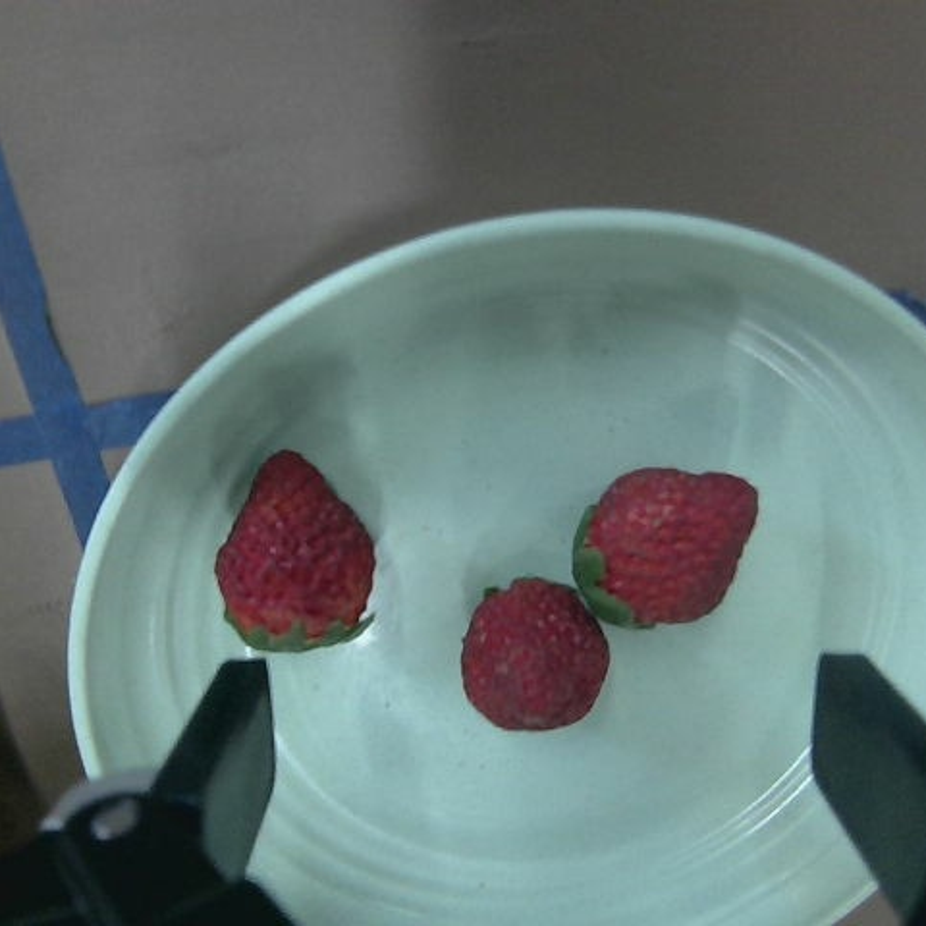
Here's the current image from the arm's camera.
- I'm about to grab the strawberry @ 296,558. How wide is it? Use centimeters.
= 2.9
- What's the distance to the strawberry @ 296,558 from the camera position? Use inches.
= 6.6
